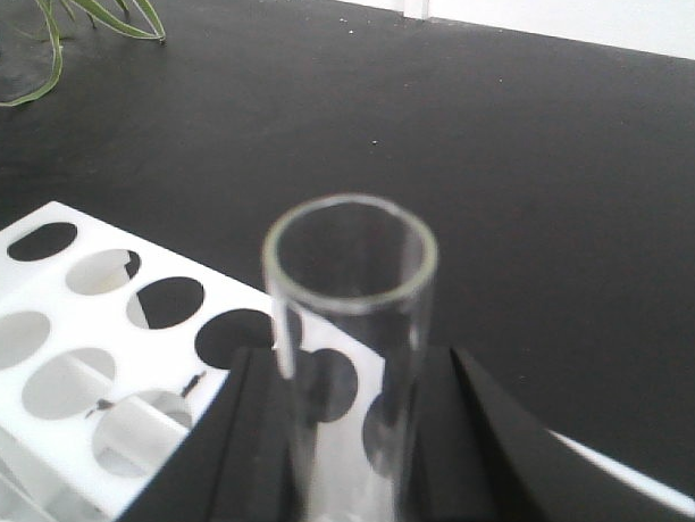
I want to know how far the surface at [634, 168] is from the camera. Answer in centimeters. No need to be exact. 42
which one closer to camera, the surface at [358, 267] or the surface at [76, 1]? surface at [358, 267]
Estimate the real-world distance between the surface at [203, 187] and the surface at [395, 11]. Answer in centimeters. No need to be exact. 41
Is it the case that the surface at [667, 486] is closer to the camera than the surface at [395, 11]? yep
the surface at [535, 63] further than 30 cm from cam yep
